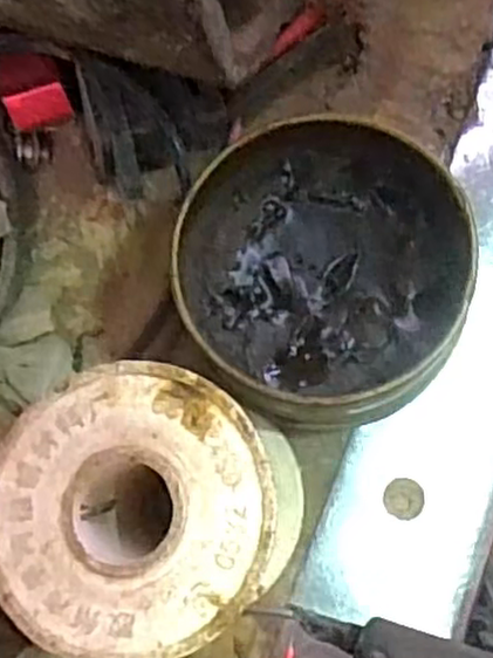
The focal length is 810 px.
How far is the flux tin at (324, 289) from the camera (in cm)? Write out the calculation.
Opposite edges: (324, 114), (324, 427)
Actual size ≈ 7.2 cm
Size in pixels = 427 - 114 = 313 px
Depth = focal length · actual size / size in pixels = 810 · 7.2 / 313 = 18.6 cm
